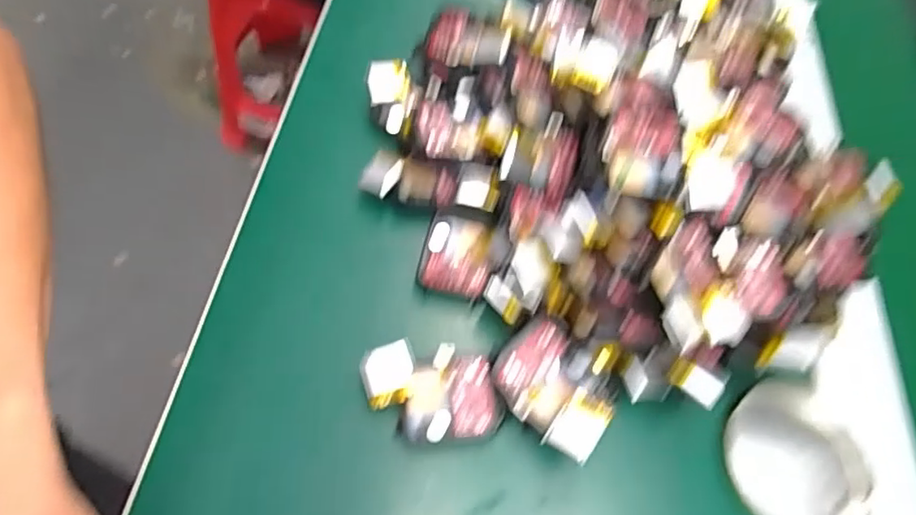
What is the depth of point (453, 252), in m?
0.297
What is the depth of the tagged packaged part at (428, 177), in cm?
31.4
